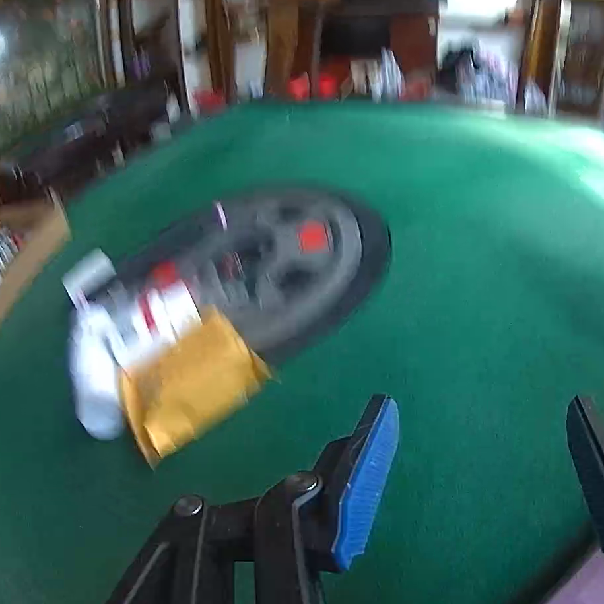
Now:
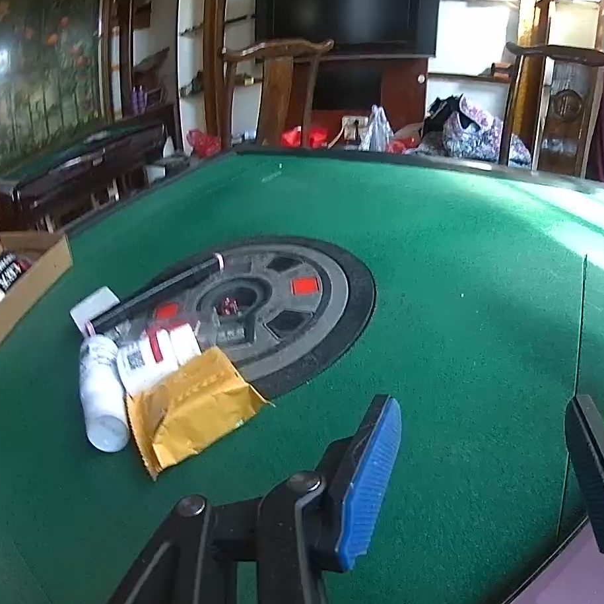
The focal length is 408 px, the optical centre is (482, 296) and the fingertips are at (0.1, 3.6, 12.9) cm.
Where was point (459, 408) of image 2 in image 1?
[483, 373]
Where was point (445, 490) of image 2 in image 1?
[471, 467]
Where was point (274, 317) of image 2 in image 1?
[281, 276]
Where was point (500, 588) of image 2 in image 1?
[536, 581]
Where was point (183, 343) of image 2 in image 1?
[180, 311]
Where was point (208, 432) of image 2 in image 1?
[209, 410]
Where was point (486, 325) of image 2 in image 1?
[513, 279]
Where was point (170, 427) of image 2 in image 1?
[167, 408]
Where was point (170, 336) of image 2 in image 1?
[166, 304]
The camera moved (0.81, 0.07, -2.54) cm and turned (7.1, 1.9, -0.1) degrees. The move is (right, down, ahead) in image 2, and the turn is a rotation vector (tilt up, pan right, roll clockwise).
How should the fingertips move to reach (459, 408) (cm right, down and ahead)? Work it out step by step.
Match in image 1: (483, 373)
Lens distortion: too large to triangulate
Estimated depth ≈ 22.0 cm
Right of the camera ≈ -1.3 cm
Down from the camera ≈ 6.2 cm
Offset = (right, down, depth) - fingertips = (-1.3, 6.2, 22.0) - (0.1, 3.6, 12.9) = (-1.4, 2.6, 9.1) cm
Would closing now pinch that exact spot? no
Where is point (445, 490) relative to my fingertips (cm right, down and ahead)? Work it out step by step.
Match in image 1: (471, 467)
Lens distortion: too large to triangulate
Estimated depth ≈ 17.5 cm
Right of the camera ≈ -1.8 cm
Down from the camera ≈ 9.1 cm
Offset = (right, down, depth) - fingertips = (-1.8, 9.1, 17.5) - (0.1, 3.6, 12.9) = (-1.9, 5.5, 4.6) cm
Would closing now pinch that exact spot? no
